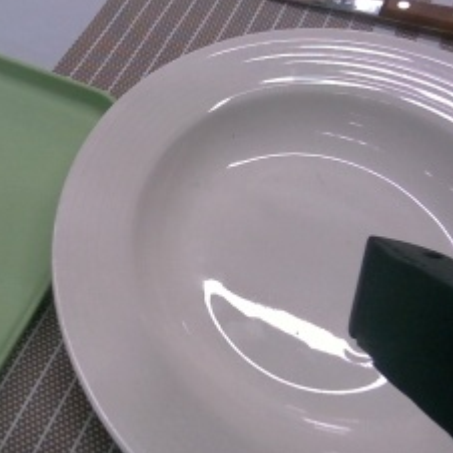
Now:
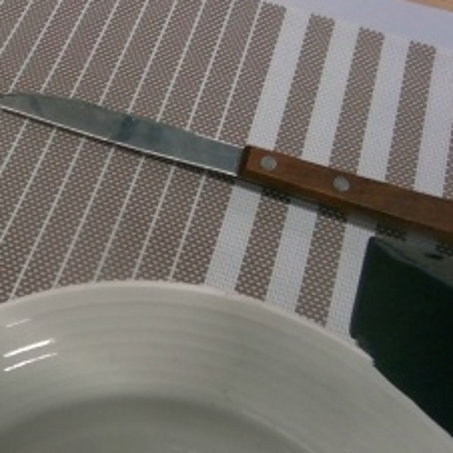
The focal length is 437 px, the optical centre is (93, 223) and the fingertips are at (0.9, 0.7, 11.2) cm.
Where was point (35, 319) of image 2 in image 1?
[236, 49]
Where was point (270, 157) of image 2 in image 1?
[405, 1]
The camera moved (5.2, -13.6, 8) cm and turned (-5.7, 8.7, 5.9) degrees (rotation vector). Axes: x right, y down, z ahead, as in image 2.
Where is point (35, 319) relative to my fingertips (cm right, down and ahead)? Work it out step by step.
Same point in image 1: (236, 49)
Lens distortion: small
Without the rotation = (236, 49) rotated by (5.7, -8.7, -5.9) degrees = (150, -7)
Parallax in y = -7 − 319 = -326 px
Pixels from centre = -7 − 223 = -230 px
Depth = (focal length × move down − pixels from centre × move ahead) / parallax = (437 × (-13.6) − (-230) × 8) / (-326) = (-5943.2 − (-1840)) / (-326) = -4103.2 / (-326) = 12.6 cm
Right of the camera = (x − centre x) × depth / focal length = (35 − 93) × 12.6 / 437 = -1.7 cm
Down from the camera = (y − centre y) × depth / focal length = (319 − 223) × 12.6 / 437 = 2.8 cm
From the fingertips = (right, down, depth) − fingertips = (-1.7, 2.8, 12.6) − (0.9, 0.7, 11.2) = (-2.6, 2.1, 1.4) cm
Is that point where the fingertips would close? no
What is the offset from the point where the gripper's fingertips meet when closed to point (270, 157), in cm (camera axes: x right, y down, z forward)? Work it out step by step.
Same point in image 1: (405, 1)
Lens distortion: small
Without the rotation = (405, 1) rotated by (5.7, -8.7, -5.9) degrees = (304, -61)
Parallax in y = -61 − 157 = -218 px
Pixels from centre = -61 − 223 = -284 px
Depth = (focal length × move down − pixels from centre × move ahead) / parallax = (437 × (-13.6) − (-284) × 8) / (-218) = (-5943.2 − (-2272)) / (-218) = -3671.2 / (-218) = 16.8 cm
Right of the camera = (x − centre x) × depth / focal length = (270 − 93) × 16.8 / 437 = 6.8 cm
Down from the camera = (y − centre y) × depth / focal length = (157 − 223) × 16.8 / 437 = -2.5 cm
From the fingertips = (right, down, depth) − fingertips = (6.8, -2.5, 16.8) − (0.9, 0.7, 11.2) = (5.9, -3.2, 5.6) cm
Is that point where the fingertips would close? no
